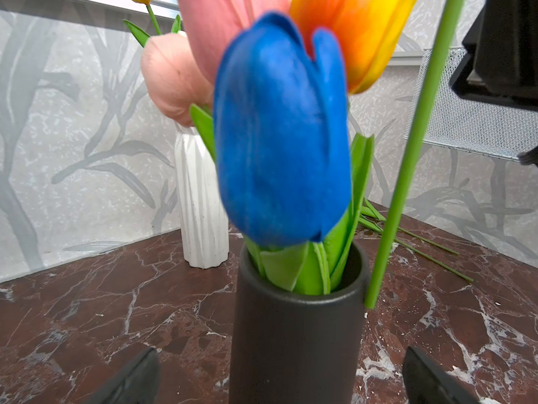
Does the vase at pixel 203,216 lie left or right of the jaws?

Left

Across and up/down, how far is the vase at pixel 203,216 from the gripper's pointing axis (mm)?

Left 122 mm, down 95 mm

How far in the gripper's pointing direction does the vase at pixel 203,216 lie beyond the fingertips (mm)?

309 mm

